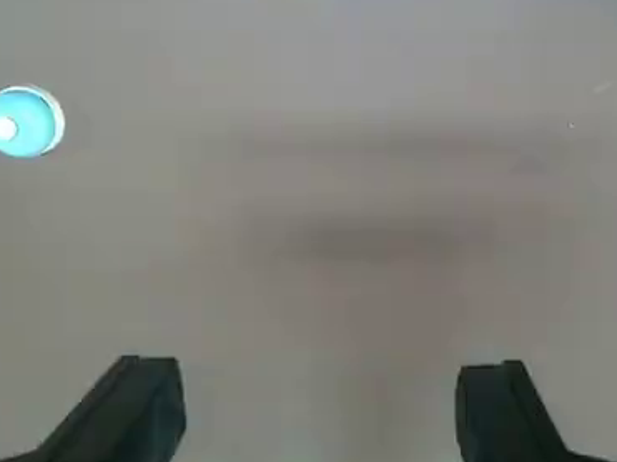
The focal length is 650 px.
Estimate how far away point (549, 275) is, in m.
0.612
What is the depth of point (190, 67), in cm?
56.1
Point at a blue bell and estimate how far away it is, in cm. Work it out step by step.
Location: (22, 122)
Edges: (23, 85), (23, 157)
Size in the image = 157 - 85 = 72 px
Physical size ≈ 6.2 cm
Distance from the camera = focal length × physical size / size in the image = 650 × 6.2 / 72 = 56.0 cm
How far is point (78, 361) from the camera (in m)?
0.635
